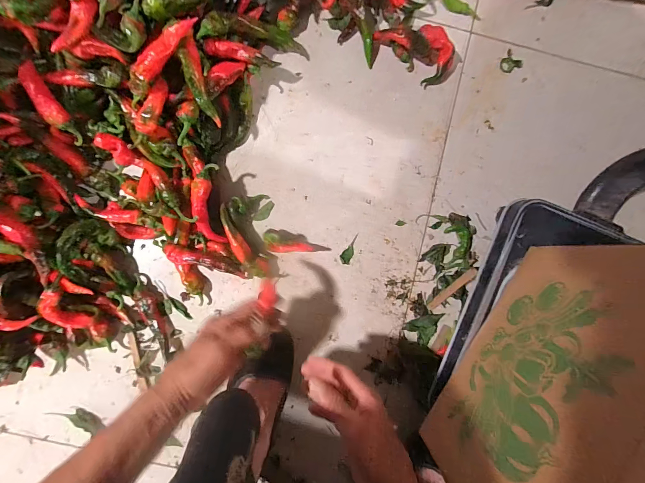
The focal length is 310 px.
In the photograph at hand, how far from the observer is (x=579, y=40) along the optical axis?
49.4cm

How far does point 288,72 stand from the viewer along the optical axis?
0.496 m

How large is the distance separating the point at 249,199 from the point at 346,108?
0.213 metres

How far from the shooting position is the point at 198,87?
409 millimetres

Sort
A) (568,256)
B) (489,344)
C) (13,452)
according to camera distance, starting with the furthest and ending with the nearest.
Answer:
(13,452), (489,344), (568,256)

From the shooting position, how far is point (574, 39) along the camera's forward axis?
0.495 m

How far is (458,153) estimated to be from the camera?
1.649ft

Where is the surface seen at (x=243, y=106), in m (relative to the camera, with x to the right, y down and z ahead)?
(-0.120, -0.204, 0.475)

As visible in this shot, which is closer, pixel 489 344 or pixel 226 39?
pixel 489 344

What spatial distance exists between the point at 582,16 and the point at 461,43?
0.624 ft

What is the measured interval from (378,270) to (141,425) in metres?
0.356

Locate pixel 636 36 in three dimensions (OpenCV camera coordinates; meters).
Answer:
(0.492, -0.321, 0.492)

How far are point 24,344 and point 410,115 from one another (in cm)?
66.0

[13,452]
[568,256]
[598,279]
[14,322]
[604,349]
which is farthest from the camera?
[13,452]

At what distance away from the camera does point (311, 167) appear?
0.500 m

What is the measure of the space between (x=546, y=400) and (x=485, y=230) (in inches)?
11.04

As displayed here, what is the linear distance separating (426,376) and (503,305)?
0.569 feet

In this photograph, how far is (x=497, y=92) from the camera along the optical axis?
0.509 m

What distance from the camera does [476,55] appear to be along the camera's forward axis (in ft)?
1.651

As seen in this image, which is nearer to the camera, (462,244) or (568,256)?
(568,256)

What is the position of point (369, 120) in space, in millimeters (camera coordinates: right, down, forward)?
(76, -193, 502)

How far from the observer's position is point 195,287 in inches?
18.49
